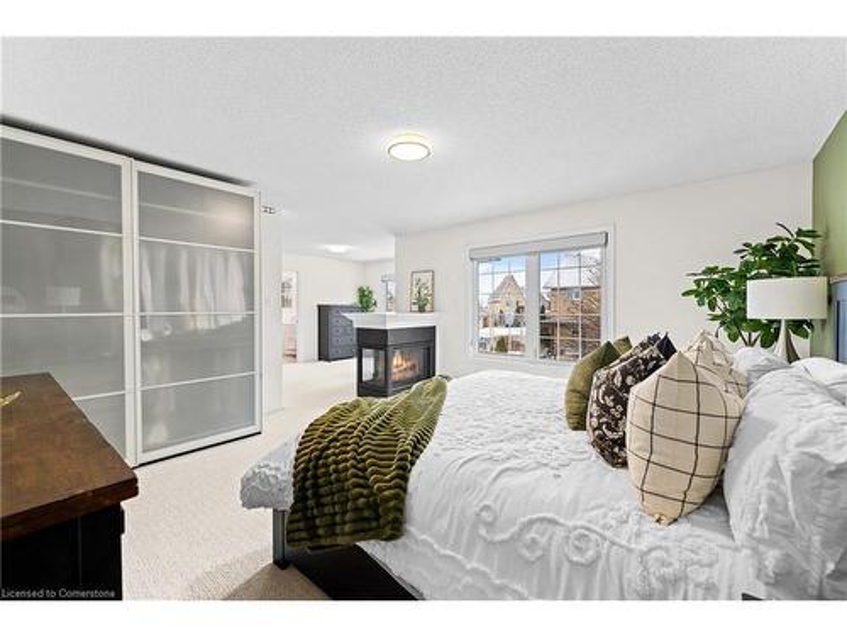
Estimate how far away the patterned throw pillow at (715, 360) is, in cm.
140.7
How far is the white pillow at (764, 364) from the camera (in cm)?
164.2
